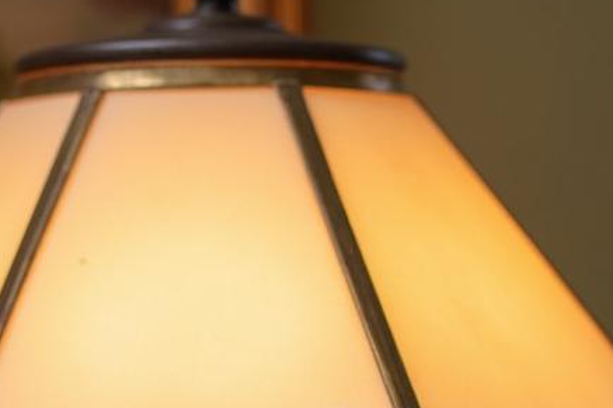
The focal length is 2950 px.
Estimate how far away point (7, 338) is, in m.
0.855
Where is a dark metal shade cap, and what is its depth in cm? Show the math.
Pixel: (213, 16)
Endpoints: (16, 65), (397, 53)
Apparent size = √((397 − 16)² + (65 − 53)²) = 381 px
Physical size ≈ 11.9 cm
Distance from the camera = focal length × physical size / apparent size = 2950 × 11.9 / 381 = 92.1 cm
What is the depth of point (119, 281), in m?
0.854
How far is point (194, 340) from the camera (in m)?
0.842
